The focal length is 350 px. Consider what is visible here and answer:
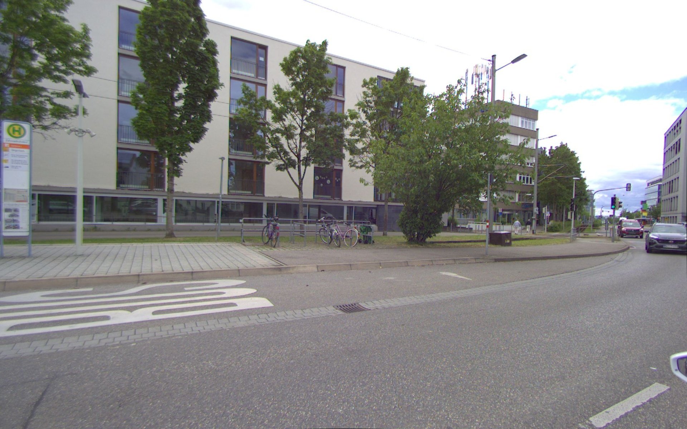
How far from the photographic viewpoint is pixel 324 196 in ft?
93.0

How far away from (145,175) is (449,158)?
21151 millimetres

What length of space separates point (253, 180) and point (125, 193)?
26.4 ft

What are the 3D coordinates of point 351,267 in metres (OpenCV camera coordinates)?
(0.14, 1.31, 9.45)

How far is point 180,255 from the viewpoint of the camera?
9.30m

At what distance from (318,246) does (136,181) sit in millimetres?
18032

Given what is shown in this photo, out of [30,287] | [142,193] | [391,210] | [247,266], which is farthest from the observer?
[391,210]

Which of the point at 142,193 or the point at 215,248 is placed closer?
the point at 215,248

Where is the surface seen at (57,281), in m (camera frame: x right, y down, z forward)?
(-5.27, 1.12, 6.42)

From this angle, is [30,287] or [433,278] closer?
[30,287]

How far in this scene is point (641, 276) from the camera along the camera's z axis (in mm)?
9925

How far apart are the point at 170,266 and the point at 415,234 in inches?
430

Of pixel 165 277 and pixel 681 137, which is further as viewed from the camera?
pixel 681 137

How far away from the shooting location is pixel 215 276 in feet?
25.3

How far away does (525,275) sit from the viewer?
9698 millimetres

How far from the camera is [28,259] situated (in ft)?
26.1

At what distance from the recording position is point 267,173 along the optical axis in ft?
84.7

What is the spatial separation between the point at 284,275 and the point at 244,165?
21177 mm

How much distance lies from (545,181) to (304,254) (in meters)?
52.1

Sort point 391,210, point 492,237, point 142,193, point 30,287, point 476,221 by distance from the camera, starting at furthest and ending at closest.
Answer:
point 476,221
point 391,210
point 142,193
point 492,237
point 30,287

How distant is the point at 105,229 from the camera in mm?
18680

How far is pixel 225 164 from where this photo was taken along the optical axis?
79.7 ft

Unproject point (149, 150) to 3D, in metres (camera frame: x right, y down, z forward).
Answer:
(-12.34, -4.01, 22.10)
